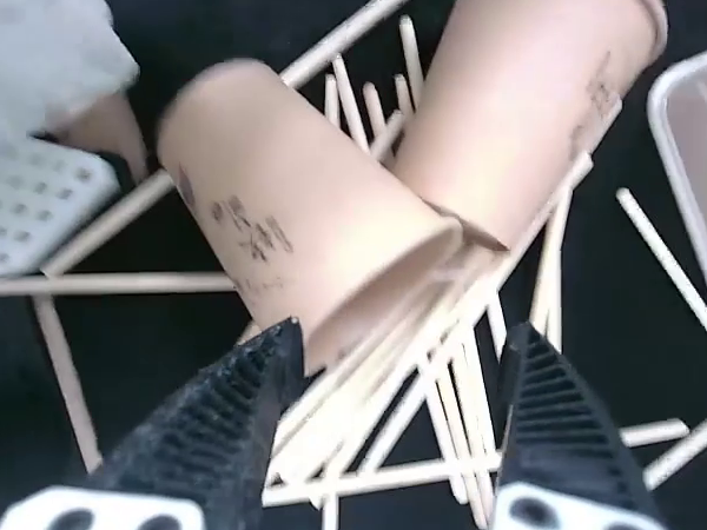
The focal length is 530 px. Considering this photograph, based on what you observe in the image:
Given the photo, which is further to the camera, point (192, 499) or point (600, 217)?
point (600, 217)

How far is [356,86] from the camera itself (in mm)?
221

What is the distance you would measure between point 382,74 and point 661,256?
0.480 ft

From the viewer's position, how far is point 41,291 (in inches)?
8.14

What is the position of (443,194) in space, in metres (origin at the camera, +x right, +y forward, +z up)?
(0.030, 0.182, 0.024)

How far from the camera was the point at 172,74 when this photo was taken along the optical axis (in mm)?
211

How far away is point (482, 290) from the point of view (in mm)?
231

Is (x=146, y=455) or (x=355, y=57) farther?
(x=355, y=57)

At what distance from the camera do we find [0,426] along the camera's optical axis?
209 millimetres

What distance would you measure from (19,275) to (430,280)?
0.162m

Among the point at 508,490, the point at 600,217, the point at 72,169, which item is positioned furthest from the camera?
the point at 600,217

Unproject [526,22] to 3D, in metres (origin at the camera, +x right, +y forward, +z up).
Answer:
(0.055, 0.174, 0.078)

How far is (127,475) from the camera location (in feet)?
0.272

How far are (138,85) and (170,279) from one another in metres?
0.078

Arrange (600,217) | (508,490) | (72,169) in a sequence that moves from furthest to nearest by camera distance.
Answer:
(600,217)
(72,169)
(508,490)

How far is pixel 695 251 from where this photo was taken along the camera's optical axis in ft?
0.800

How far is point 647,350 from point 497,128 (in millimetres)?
137

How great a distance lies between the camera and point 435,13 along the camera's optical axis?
0.223m

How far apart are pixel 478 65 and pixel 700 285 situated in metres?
0.152

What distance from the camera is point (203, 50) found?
21.1 cm

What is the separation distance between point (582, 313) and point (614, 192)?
2.15 inches

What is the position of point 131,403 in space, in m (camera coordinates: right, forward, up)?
(-0.090, 0.215, -0.056)

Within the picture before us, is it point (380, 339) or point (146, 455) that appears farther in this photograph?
point (380, 339)
